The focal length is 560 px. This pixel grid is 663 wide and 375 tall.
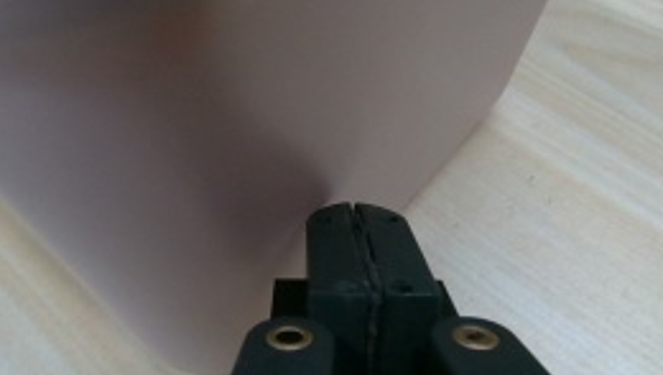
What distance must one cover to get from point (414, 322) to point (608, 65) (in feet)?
0.58

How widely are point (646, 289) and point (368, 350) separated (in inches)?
4.82

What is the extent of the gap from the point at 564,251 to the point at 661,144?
0.194ft

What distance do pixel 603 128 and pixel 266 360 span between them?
0.564 ft

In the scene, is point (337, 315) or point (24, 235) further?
point (24, 235)

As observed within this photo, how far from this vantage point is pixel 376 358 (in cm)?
7.9

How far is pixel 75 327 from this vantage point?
0.15m

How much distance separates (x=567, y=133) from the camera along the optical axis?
0.20 meters

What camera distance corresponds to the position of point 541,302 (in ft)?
0.53

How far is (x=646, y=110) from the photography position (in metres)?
0.20

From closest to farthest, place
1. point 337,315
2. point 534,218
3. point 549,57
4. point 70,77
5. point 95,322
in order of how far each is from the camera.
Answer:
1. point 70,77
2. point 337,315
3. point 95,322
4. point 534,218
5. point 549,57

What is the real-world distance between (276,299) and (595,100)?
0.16 meters

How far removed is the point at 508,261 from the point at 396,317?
0.333 feet

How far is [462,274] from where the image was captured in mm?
165

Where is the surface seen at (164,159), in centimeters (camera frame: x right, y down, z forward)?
(-2.1, -0.3, 6.9)

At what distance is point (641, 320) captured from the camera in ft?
0.53

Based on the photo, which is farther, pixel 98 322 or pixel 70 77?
pixel 98 322

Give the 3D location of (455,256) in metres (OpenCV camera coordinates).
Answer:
(0.037, 0.021, 0.168)

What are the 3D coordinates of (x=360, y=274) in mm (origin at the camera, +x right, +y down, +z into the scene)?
(4, 13, 82)

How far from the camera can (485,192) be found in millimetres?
181

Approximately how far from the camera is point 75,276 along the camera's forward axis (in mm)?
158

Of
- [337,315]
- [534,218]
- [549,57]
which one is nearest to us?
[337,315]

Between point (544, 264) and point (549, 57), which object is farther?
point (549, 57)
